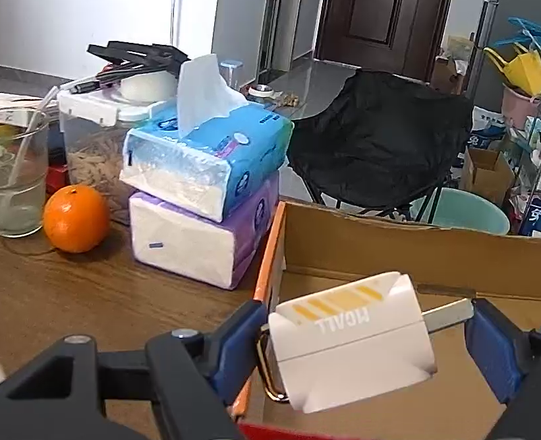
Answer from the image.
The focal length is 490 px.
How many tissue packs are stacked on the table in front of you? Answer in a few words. Two tissue packs
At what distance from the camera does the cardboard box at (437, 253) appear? 41.8 centimeters
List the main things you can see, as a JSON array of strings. ["orange fruit", "glass jar", "clear plastic container", "tissue packs", "open cardboard box", "small carton in the gripper", "folding chair", "basin", "door"]
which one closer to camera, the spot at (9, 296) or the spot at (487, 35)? The spot at (9, 296)
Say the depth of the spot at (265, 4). 323.0 centimeters
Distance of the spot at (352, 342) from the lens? 12.9 centimeters
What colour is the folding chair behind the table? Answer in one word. Black
